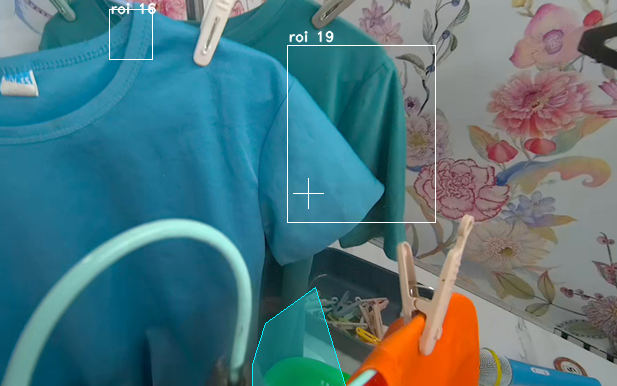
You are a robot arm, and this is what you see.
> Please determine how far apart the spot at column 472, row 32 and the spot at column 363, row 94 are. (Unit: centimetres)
40
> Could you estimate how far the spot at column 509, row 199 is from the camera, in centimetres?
72
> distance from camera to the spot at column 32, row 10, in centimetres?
37
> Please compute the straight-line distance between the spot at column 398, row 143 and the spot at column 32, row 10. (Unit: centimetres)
46
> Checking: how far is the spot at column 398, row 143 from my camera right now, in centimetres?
35
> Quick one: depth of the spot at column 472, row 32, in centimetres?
64
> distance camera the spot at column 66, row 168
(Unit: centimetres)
25
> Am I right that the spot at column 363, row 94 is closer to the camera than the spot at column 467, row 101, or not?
Yep.
